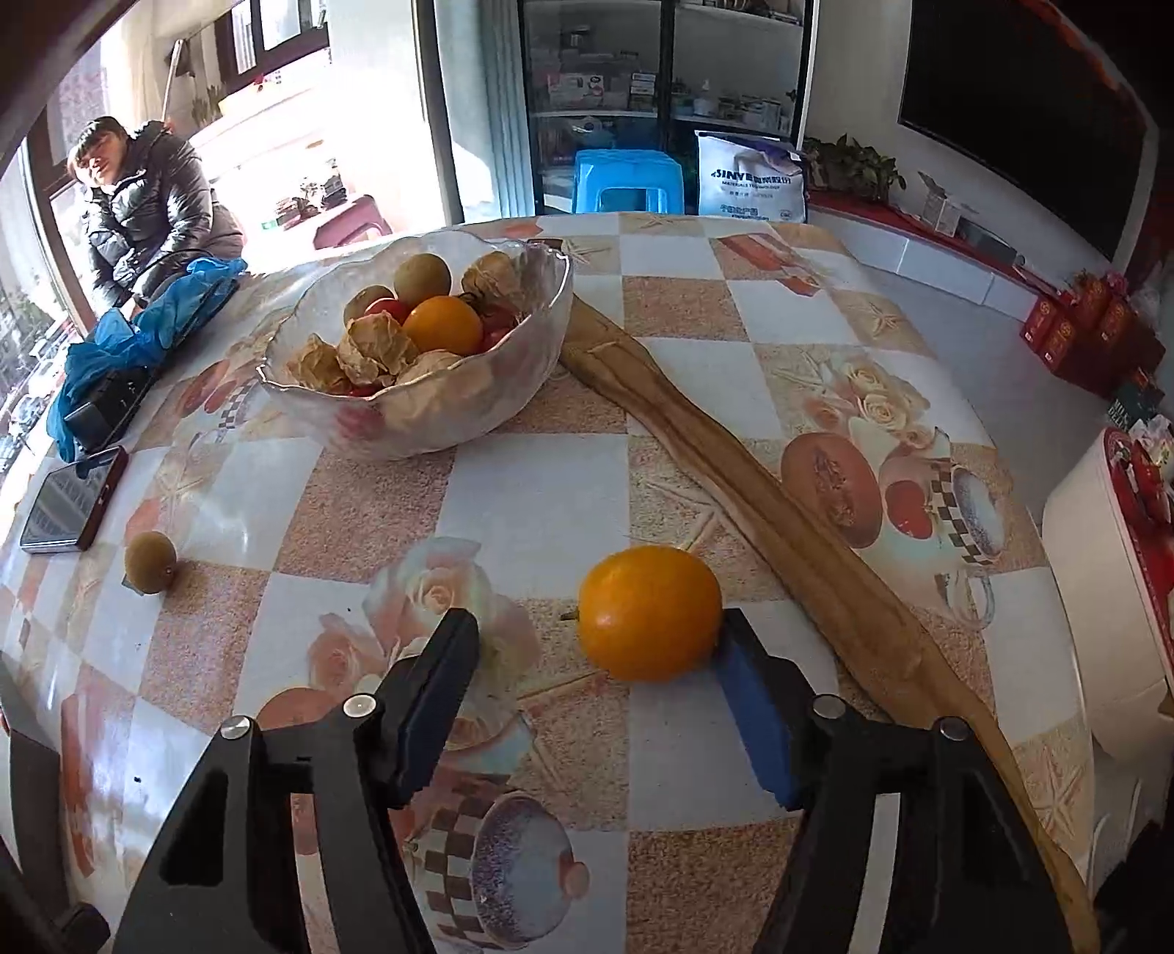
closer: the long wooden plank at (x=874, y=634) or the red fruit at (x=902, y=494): The long wooden plank.
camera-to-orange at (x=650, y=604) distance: 9.8cm.
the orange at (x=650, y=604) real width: 3.4cm.
